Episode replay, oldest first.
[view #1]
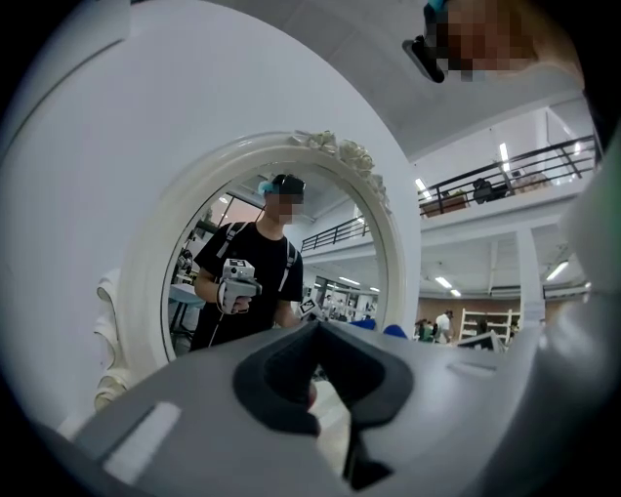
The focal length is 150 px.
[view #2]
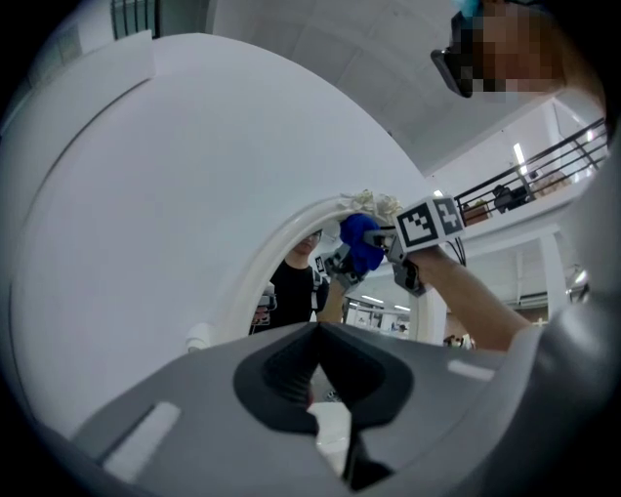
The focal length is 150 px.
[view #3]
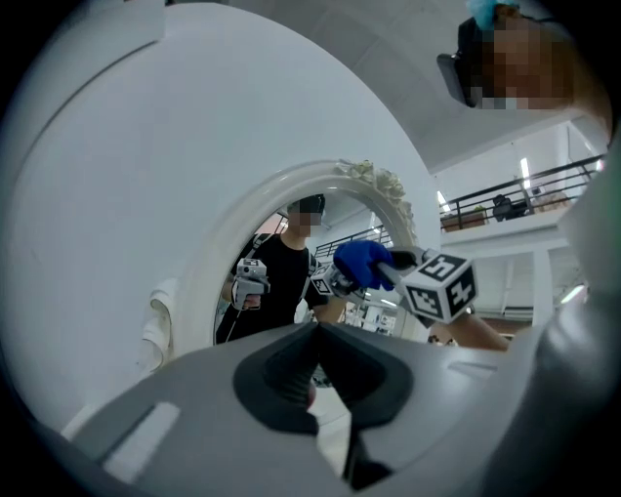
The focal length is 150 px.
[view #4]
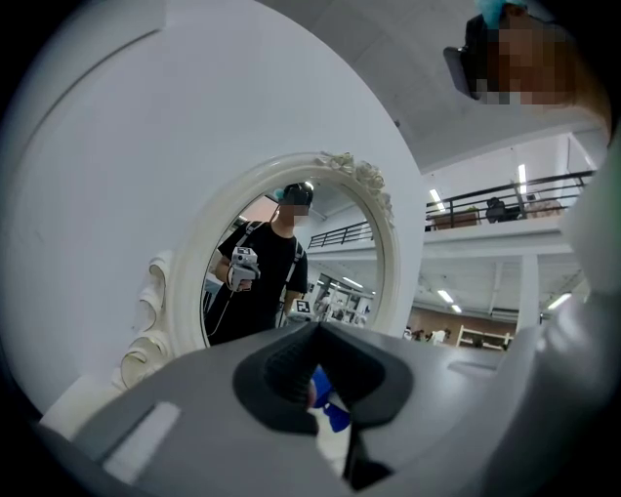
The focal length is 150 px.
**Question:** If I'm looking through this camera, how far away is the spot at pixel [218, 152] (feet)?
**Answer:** 0.7ft

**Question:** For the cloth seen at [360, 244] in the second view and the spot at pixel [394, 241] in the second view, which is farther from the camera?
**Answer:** the cloth seen at [360, 244] in the second view

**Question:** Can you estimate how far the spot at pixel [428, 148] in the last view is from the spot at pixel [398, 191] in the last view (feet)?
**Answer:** 12.0ft

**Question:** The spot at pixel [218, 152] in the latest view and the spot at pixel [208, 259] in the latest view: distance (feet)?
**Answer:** 0.6ft

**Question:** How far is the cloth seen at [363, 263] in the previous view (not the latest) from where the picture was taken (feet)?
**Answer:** 0.9ft

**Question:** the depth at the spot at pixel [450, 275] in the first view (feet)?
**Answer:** 10.4ft

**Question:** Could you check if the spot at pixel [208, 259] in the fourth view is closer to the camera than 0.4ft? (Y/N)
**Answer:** N

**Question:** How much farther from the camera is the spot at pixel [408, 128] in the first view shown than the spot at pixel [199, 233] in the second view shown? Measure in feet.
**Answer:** 7.4ft

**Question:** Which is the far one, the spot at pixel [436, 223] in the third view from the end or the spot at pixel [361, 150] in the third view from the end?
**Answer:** the spot at pixel [361, 150] in the third view from the end

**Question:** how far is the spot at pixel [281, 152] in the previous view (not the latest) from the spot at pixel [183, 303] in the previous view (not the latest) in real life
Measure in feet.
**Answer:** 0.9ft

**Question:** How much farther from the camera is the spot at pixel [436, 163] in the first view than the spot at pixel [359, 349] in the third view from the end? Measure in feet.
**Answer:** 9.3ft

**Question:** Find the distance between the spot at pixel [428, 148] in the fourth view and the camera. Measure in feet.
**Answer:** 8.0ft

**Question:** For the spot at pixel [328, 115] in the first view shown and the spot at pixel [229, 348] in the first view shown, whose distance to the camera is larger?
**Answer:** the spot at pixel [328, 115] in the first view shown

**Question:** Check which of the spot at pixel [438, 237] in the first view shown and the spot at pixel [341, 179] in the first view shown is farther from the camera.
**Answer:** the spot at pixel [438, 237] in the first view shown

